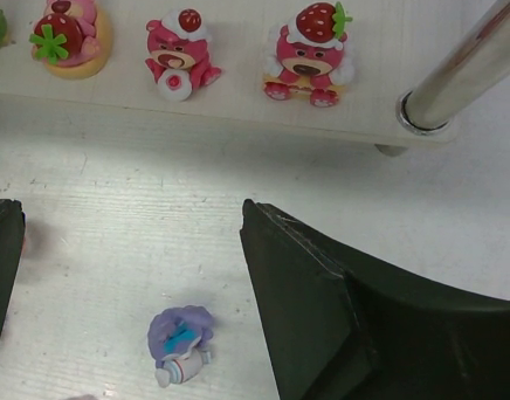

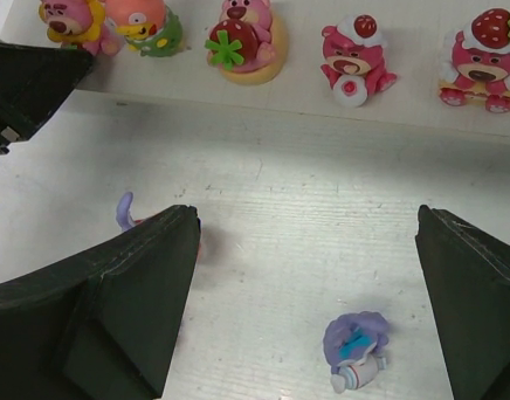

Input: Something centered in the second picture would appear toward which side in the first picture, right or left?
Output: left
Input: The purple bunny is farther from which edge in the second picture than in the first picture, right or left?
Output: left
